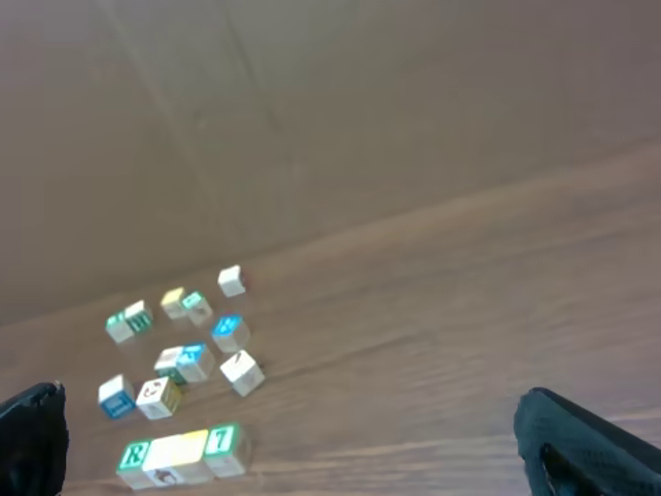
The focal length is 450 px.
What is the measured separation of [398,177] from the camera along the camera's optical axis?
0.628 metres

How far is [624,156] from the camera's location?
1.872ft

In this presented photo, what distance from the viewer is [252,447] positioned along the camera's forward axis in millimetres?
397

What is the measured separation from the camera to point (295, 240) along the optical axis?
2.309 feet

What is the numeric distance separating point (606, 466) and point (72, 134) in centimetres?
75.6

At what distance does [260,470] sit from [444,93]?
470 mm

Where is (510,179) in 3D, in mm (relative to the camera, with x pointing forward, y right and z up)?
(614, 240, 92)

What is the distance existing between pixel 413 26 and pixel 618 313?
375 mm

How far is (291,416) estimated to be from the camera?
41.2cm

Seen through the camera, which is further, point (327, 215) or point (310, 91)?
point (327, 215)

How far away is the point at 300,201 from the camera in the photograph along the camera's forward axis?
0.667 m

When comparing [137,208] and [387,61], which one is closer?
[387,61]

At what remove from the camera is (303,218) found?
2.232ft

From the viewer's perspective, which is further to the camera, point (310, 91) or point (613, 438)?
point (310, 91)

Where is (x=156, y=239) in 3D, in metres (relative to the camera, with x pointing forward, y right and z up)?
(0.738, -0.295, 0.015)

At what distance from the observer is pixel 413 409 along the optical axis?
1.222ft

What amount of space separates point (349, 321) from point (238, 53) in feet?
1.197
